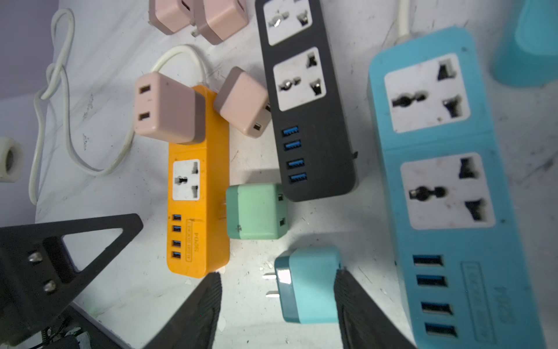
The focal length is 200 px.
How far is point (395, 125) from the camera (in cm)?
11.1
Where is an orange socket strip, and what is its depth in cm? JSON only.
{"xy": [196, 235], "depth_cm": 17.0}
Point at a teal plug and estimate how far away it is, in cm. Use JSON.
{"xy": [307, 268], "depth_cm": 13.1}
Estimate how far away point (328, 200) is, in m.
0.154
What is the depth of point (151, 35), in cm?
26.5
